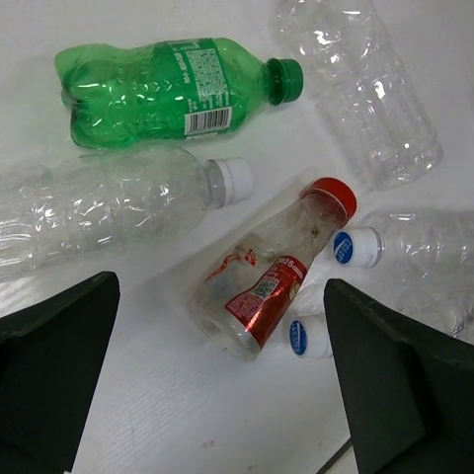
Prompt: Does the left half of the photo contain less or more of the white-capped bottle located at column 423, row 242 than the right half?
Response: less

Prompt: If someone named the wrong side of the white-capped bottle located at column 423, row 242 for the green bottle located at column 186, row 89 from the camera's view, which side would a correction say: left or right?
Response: left

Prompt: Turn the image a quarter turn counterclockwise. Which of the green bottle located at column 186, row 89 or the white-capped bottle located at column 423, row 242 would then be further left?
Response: the green bottle

